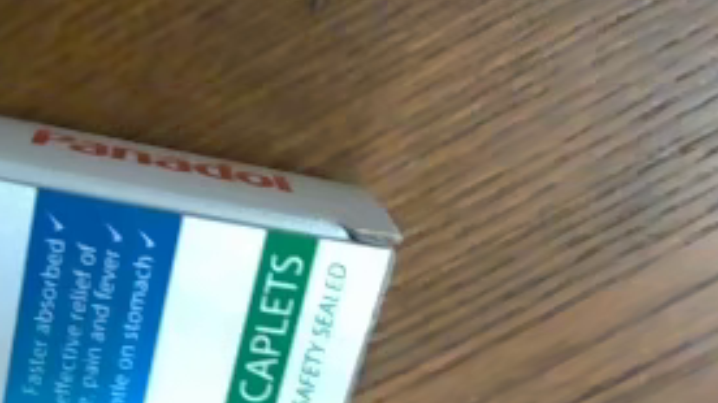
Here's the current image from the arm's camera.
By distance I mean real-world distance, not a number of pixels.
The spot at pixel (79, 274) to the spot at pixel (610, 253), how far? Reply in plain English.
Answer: The spot at pixel (79, 274) and the spot at pixel (610, 253) are 7.3 cm apart.
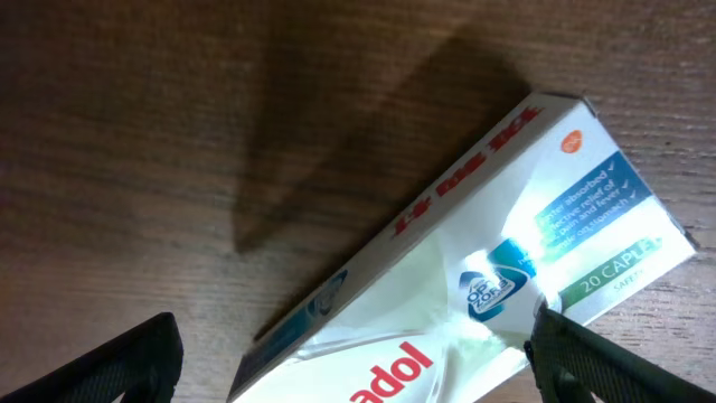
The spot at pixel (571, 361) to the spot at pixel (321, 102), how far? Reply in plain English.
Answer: The spot at pixel (571, 361) and the spot at pixel (321, 102) are 8.5 cm apart.
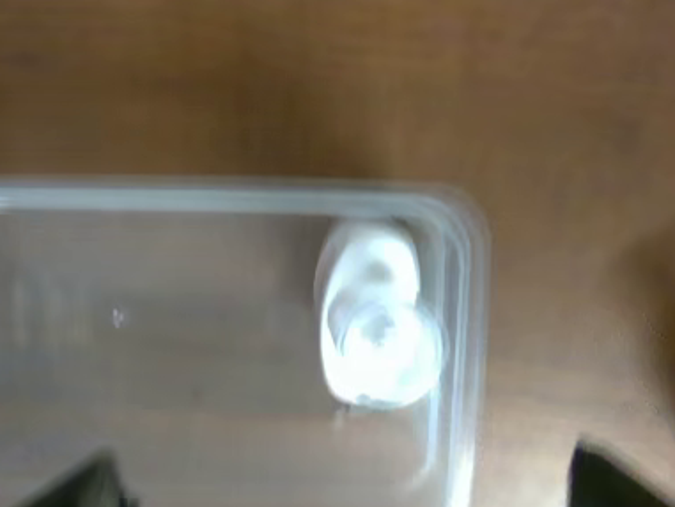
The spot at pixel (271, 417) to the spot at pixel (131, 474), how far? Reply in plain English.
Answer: The spot at pixel (271, 417) and the spot at pixel (131, 474) are 8.7 cm apart.
